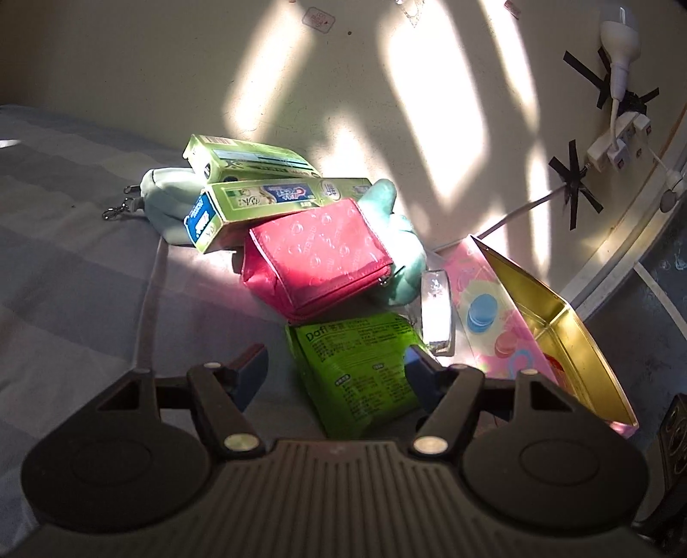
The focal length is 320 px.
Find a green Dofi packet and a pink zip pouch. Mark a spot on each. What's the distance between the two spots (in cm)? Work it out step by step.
Green Dofi packet: pixel (349, 363), depth ≈ 18.1 cm
Pink zip pouch: pixel (308, 260), depth ≈ 20.0 cm
Offset in the image plane ≈ 6.5 cm
Depth offset = 20.0 − 18.1 = 1.9 cm
Straight-line distance = √(offset in the image plane² + depth offset²) = √(6.5² + 1.9²) = 6.8 cm
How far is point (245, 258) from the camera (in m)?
0.205
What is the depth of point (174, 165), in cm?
30.7
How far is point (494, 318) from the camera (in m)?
0.306
